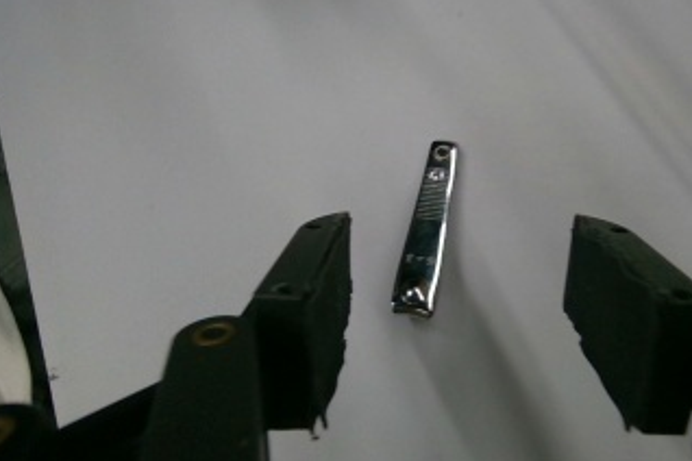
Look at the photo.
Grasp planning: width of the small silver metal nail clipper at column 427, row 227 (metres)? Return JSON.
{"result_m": 0.010}
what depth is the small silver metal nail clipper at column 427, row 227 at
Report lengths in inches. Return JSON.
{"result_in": 5.6}
